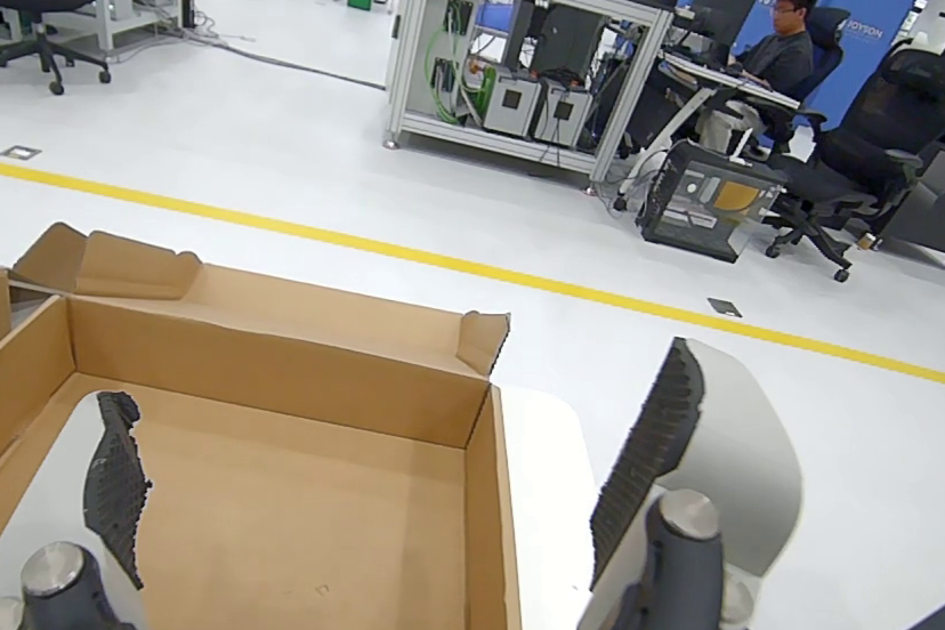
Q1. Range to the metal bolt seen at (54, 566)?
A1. 7.9 centimetres

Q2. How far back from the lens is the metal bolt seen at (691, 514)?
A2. 8.1 centimetres

